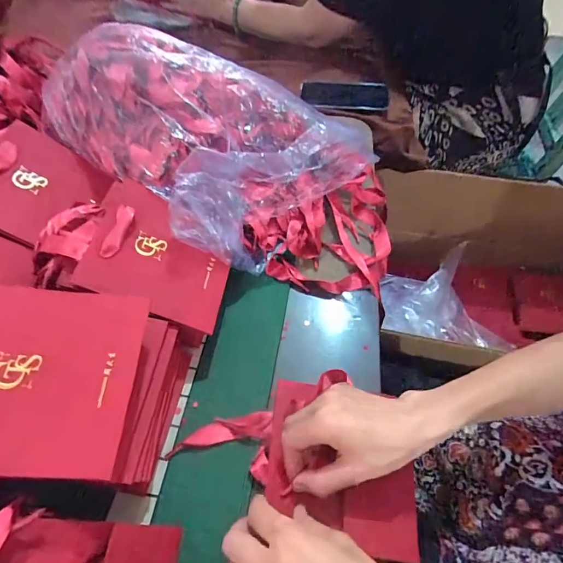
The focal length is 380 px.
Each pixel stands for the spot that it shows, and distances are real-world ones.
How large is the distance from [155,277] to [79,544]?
0.224 metres

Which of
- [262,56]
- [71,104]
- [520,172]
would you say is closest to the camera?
[71,104]

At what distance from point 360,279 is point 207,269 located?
0.608ft

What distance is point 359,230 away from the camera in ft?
1.693

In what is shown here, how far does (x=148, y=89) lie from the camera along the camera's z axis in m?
0.430

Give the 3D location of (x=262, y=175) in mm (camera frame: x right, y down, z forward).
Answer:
(-21, -120, 428)

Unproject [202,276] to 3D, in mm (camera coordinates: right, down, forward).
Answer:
(-86, -6, 415)

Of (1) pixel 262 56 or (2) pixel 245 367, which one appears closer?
(2) pixel 245 367

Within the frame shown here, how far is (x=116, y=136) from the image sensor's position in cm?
43.7

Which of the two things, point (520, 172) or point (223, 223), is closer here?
point (223, 223)

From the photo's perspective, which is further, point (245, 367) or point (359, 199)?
point (359, 199)

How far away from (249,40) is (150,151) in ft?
1.549

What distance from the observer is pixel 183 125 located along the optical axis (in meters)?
0.425

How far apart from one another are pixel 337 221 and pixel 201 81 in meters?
0.237

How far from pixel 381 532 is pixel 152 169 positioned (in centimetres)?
42.1

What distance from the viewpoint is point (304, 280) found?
1.528 ft

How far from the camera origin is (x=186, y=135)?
417mm

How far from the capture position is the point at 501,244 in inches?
32.52

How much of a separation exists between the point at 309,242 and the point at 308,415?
0.733 ft

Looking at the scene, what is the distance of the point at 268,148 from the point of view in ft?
1.505

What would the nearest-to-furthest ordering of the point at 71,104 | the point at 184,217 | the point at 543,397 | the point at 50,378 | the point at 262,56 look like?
the point at 50,378 < the point at 543,397 < the point at 184,217 < the point at 71,104 < the point at 262,56

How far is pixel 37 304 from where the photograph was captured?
12.43 inches

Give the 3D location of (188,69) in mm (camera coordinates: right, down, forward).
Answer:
(-106, -242, 433)
